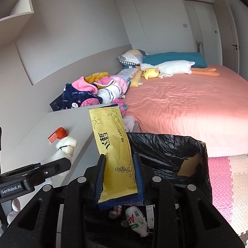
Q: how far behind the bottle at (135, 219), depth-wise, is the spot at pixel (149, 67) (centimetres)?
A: 110.9
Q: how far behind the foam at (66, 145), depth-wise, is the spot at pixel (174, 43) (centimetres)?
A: 189.0
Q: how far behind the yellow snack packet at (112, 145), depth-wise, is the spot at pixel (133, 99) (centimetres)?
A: 89.4
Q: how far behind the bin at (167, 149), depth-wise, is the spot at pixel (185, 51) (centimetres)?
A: 173.3
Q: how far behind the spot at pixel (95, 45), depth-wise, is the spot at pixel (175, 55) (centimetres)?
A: 31.6
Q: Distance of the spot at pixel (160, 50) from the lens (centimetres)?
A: 228.0
